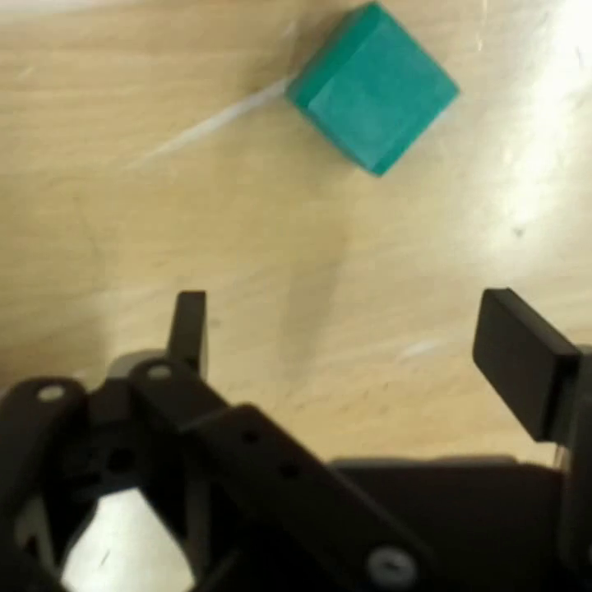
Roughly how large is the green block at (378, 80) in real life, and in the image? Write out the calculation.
True size: about 3.3 cm
Endpoints: (327, 136), (415, 41)
Size in pixels = sqrt((415 - 327)^2 + (136 - 41)^2) = 129 px
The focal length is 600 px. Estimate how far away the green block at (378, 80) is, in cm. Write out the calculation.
Depth = focal length * true size / size in pixels = 600 * 3.3 / 129 = 15.3 cm
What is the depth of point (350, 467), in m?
0.092
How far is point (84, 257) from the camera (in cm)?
19.8
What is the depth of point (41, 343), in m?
0.208
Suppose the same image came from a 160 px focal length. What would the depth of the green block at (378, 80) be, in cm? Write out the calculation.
Depth = focal length * true size / size in pixels = 160 * 3.3 / 129 = 4.1 cm
